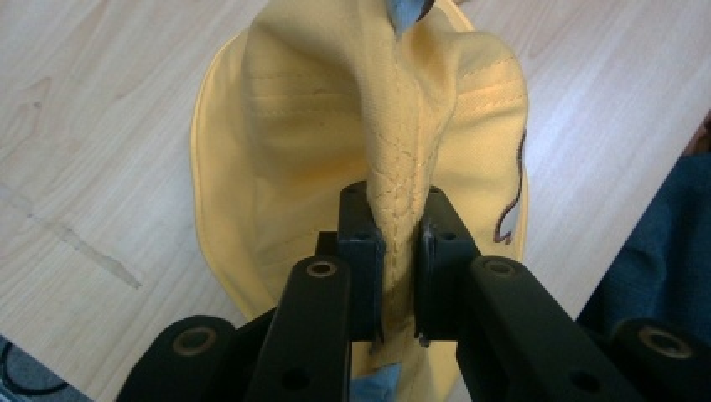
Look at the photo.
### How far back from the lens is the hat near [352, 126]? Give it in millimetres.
I'd estimate 131 mm.

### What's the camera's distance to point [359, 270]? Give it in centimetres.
8.2 cm.

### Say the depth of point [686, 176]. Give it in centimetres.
Roughly 27.7 cm.

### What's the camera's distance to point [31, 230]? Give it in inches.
Point [31, 230] sits about 10.0 in away.

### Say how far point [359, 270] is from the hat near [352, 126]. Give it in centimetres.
They're about 6.5 cm apart.

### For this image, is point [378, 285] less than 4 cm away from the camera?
Nope.

